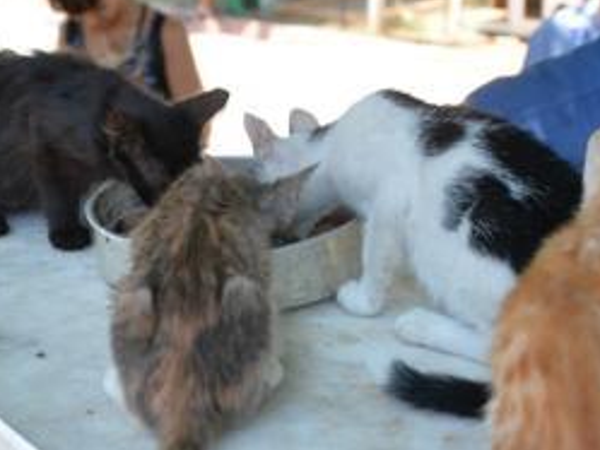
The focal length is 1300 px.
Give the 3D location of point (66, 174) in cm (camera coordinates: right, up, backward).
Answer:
(-44, 10, -241)

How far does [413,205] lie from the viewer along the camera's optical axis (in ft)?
6.66

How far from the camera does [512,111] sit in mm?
2930

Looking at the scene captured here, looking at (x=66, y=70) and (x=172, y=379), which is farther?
(x=66, y=70)

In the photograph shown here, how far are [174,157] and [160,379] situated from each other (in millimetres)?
727

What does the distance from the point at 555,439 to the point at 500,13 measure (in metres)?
12.7

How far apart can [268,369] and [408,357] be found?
0.82 feet

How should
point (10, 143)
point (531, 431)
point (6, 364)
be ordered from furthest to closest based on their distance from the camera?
point (10, 143), point (6, 364), point (531, 431)

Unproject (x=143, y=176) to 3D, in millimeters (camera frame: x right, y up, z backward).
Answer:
(-275, 84, -2264)

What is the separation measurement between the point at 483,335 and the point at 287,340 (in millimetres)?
286

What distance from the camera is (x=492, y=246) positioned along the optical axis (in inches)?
76.2

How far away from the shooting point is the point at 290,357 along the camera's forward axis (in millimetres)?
1911

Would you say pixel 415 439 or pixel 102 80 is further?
pixel 102 80

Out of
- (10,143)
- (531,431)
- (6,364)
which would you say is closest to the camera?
(531,431)

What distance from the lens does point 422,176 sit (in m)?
2.05

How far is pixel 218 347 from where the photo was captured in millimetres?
1667

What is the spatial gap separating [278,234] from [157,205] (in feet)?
0.81

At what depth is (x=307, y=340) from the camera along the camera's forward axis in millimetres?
1972

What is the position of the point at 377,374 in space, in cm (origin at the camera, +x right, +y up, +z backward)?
(11, -21, -184)

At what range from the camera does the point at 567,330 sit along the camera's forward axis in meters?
1.53

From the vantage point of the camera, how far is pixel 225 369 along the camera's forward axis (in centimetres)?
167

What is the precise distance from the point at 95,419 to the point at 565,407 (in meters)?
0.62
